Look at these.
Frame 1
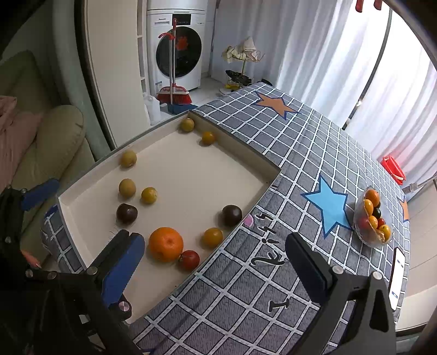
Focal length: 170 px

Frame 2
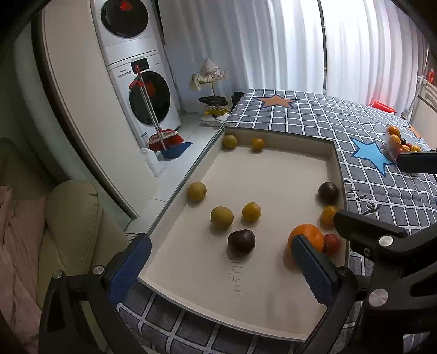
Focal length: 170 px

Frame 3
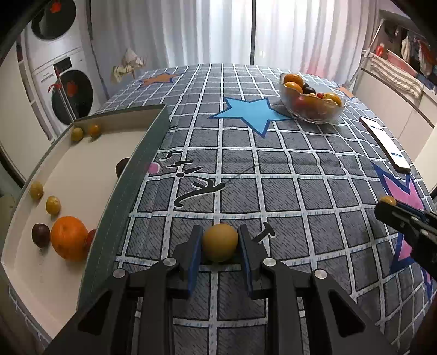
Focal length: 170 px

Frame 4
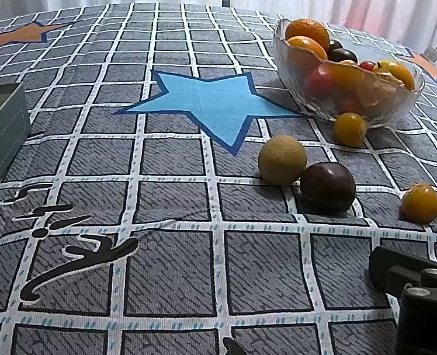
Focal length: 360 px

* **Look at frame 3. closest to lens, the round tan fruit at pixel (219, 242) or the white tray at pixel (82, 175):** round tan fruit
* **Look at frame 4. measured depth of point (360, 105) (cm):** 23.8
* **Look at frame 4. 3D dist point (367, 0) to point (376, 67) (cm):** 162.8
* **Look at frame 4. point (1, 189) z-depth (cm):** 16.7
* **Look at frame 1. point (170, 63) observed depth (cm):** 90.4
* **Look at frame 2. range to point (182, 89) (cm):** 171.9
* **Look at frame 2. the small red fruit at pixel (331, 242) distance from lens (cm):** 14.0
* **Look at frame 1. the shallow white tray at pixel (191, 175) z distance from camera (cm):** 25.7
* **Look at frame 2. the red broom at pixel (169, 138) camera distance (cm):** 120.7
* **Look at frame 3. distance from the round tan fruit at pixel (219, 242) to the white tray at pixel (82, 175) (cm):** 20.1
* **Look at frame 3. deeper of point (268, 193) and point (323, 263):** point (268, 193)
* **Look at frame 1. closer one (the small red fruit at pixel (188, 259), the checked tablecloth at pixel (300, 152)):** small red fruit
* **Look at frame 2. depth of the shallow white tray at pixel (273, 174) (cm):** 25.0
